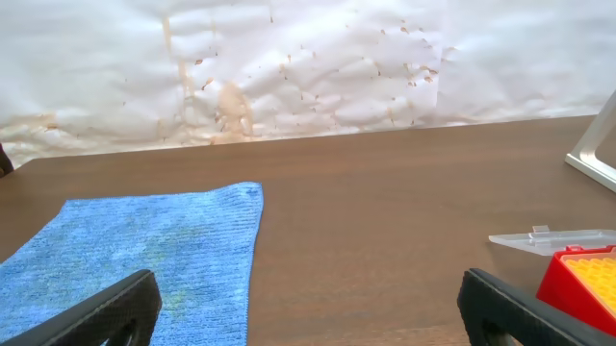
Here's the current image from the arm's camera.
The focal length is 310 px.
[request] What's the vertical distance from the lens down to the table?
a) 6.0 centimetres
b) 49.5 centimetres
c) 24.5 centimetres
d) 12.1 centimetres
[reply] c
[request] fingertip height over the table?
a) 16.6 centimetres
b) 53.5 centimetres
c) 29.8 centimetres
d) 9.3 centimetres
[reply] a
